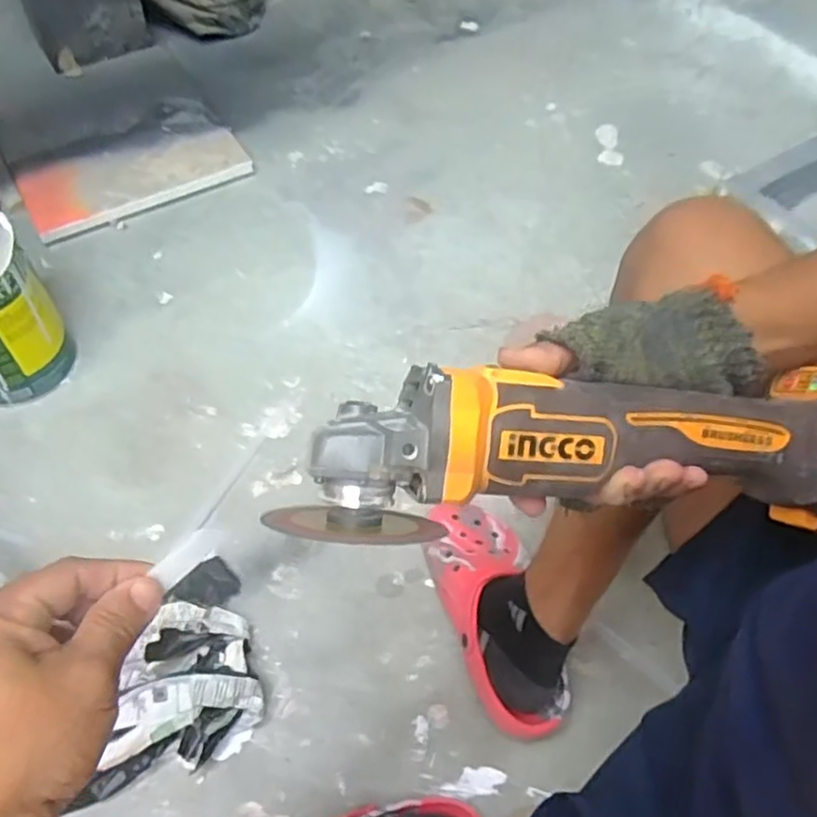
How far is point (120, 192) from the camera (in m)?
1.176
